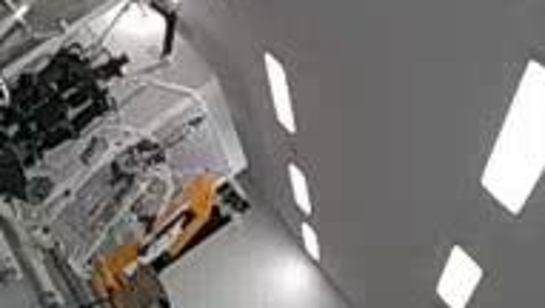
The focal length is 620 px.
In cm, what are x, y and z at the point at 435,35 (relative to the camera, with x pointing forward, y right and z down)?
(328.1, 82.6, -61.4)

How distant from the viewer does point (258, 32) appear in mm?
5618

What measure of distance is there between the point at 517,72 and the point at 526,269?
1.671 metres

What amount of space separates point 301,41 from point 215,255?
426.8 centimetres

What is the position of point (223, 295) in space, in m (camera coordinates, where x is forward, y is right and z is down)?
(8.259, -0.665, 1.865)

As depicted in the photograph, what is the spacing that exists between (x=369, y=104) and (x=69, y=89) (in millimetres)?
2225

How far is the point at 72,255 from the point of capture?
5.450 meters

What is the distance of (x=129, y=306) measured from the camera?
448.3 centimetres

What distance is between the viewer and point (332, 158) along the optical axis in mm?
5974

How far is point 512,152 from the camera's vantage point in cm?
326.2

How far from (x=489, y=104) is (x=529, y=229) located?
0.914 metres

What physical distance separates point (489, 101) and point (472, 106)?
7.09 inches

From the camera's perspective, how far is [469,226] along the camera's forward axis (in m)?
4.411

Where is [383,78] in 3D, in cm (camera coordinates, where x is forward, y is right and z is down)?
(410.8, 70.7, -49.4)

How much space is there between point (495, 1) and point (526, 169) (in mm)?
936

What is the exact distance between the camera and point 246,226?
8.553 m

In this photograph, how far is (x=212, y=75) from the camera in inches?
288.67

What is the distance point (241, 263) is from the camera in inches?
330.73
